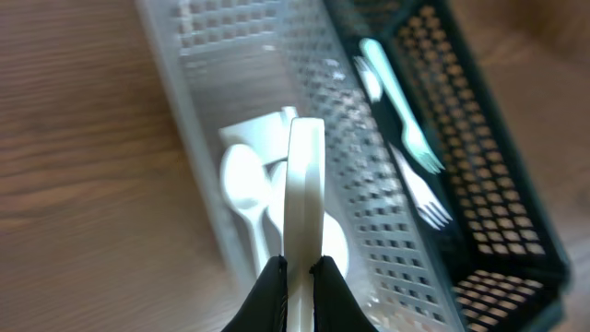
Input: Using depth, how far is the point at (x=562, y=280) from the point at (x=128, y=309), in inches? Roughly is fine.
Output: About 14 inches apart.
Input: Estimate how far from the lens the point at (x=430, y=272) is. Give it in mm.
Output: Roughly 203 millimetres from the viewpoint.
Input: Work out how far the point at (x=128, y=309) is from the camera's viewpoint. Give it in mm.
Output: 233 millimetres or so.
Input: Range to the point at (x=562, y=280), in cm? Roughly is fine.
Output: Roughly 24 centimetres from the viewpoint.
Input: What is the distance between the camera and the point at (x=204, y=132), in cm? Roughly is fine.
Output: 27 centimetres, roughly.
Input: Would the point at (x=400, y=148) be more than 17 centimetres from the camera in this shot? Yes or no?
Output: Yes
